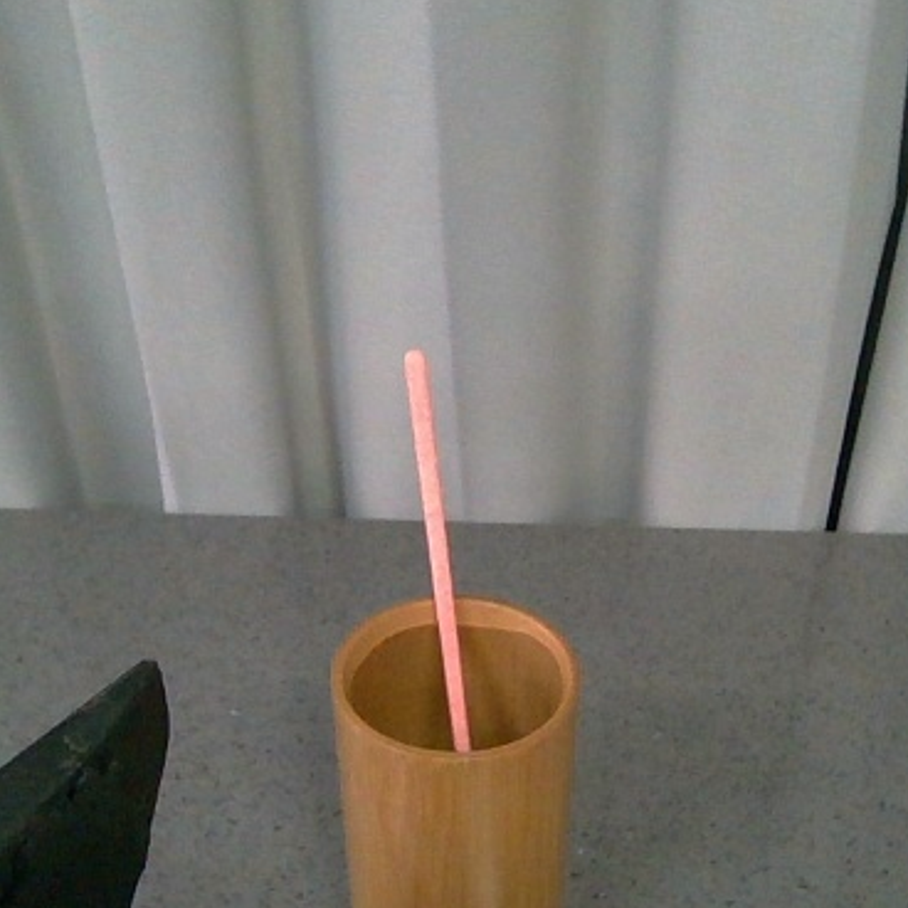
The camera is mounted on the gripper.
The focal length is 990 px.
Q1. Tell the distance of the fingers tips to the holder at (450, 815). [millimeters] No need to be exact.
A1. 218

